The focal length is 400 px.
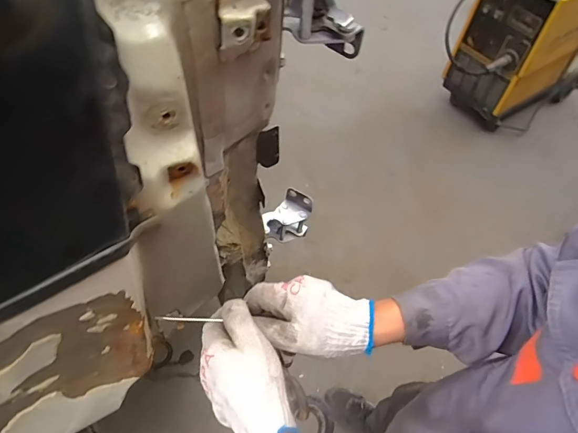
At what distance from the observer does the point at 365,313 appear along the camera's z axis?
40.5cm

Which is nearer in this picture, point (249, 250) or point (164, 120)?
point (164, 120)

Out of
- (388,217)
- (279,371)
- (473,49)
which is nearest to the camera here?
(279,371)

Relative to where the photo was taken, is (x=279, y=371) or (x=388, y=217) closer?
(x=279, y=371)

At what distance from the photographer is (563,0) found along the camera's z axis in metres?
1.76

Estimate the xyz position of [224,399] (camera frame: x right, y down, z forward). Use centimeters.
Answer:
(-5.8, 16.3, 35.6)

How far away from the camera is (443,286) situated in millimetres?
421

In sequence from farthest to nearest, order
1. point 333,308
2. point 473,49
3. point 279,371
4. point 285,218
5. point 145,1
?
point 473,49 → point 285,218 → point 333,308 → point 279,371 → point 145,1

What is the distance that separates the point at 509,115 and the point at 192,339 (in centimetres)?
211.6

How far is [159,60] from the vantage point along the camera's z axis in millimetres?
261

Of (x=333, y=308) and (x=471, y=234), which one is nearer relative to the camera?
(x=333, y=308)

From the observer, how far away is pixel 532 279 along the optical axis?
1.308 ft

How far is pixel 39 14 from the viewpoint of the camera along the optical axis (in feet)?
0.69

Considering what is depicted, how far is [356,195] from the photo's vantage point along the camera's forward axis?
1.89m

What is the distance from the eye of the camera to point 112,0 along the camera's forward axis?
244 millimetres

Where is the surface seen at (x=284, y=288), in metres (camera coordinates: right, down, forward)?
(-0.005, 0.073, 0.405)

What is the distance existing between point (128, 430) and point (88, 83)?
4.126 ft

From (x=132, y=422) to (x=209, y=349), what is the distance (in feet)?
3.45

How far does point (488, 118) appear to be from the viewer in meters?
2.17

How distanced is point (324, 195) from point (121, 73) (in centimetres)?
161.2

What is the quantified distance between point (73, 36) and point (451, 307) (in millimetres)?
389

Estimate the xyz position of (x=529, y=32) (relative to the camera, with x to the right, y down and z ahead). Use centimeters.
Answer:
(116.6, -89.1, 192.9)

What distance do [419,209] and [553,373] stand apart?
1.75 metres
